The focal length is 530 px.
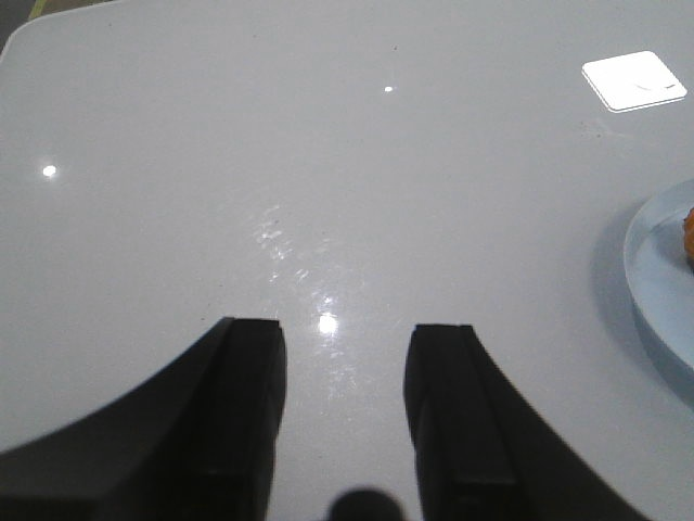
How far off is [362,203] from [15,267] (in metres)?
0.29

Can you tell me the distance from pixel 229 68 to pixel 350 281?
322 mm

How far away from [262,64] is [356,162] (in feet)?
0.64

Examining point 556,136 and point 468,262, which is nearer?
point 468,262

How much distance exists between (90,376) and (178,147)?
233mm

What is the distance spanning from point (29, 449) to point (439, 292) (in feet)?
1.06

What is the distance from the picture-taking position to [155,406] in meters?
0.08

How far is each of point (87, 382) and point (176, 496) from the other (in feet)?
1.11

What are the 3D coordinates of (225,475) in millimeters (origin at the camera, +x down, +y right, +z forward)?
(33, -17, 74)

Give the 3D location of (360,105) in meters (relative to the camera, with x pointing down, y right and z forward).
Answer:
(-0.127, 0.012, 0.516)

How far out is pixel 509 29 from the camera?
56.0cm

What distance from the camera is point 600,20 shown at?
54.9 centimetres

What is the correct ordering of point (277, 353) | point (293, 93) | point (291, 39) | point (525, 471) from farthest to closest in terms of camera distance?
point (291, 39), point (293, 93), point (277, 353), point (525, 471)

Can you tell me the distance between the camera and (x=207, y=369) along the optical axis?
0.304 feet

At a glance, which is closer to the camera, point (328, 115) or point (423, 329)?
point (423, 329)

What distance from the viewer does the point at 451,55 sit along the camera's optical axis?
545mm

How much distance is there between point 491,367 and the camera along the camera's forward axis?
0.328 ft

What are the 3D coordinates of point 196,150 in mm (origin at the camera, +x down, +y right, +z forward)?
(-82, -144, 507)

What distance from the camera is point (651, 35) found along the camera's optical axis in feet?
1.71

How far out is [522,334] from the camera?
13.64 inches

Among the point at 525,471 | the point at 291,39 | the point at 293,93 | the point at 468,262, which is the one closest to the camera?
the point at 525,471

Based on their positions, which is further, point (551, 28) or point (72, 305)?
point (551, 28)

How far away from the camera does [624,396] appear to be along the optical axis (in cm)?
31.4
